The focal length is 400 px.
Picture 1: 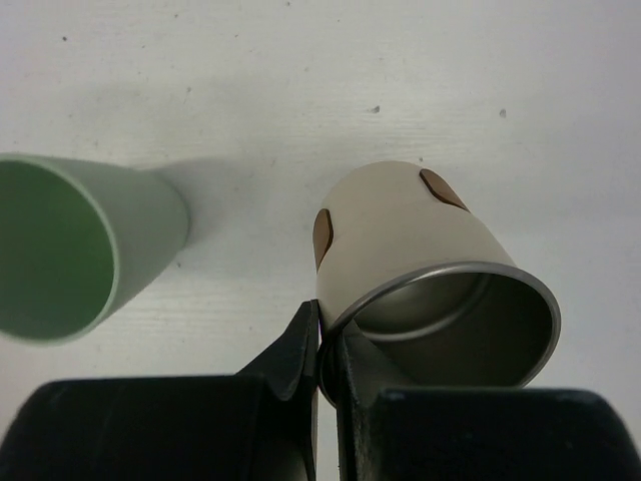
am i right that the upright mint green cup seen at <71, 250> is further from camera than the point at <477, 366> yes
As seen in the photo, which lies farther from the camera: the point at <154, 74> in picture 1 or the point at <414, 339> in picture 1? the point at <154, 74> in picture 1
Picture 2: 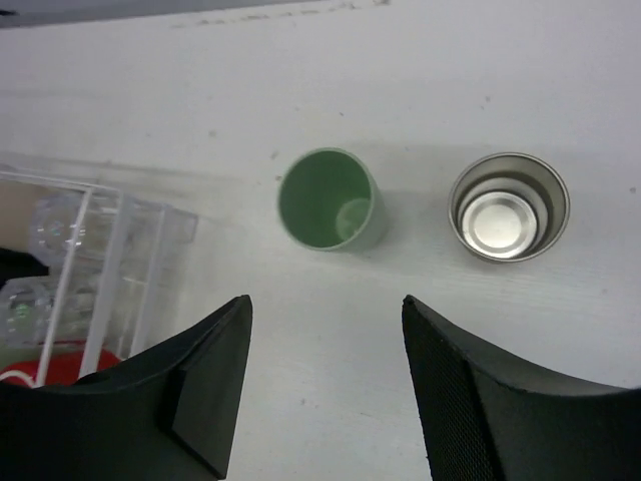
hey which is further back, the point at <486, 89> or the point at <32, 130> the point at <32, 130>
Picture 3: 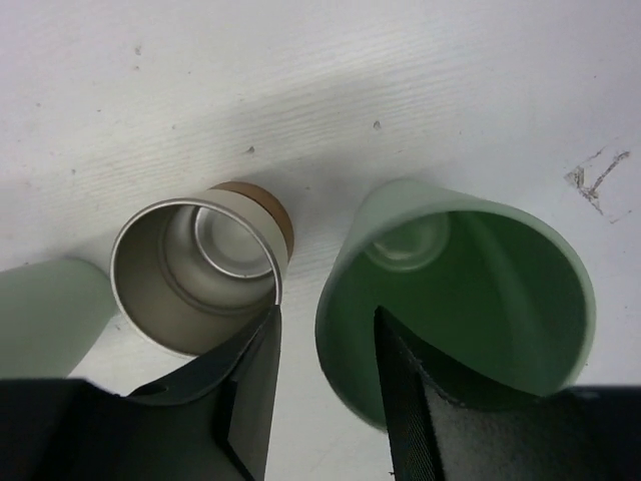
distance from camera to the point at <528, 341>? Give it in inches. about 5.8 in
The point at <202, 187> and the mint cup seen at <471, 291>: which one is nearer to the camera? the mint cup seen at <471, 291>
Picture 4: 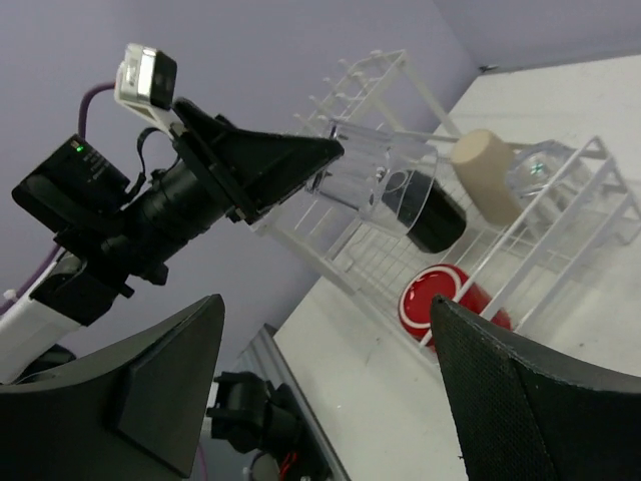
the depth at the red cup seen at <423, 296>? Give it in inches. about 15.8 in
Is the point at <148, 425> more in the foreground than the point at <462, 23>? yes
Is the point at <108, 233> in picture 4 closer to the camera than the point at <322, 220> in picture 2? yes
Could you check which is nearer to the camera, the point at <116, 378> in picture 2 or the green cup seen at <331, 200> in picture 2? the point at <116, 378> in picture 2
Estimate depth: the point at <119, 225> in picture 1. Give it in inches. about 6.1 in
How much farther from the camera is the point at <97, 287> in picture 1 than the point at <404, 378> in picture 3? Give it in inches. 4.4 in
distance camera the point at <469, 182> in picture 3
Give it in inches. about 9.2 in
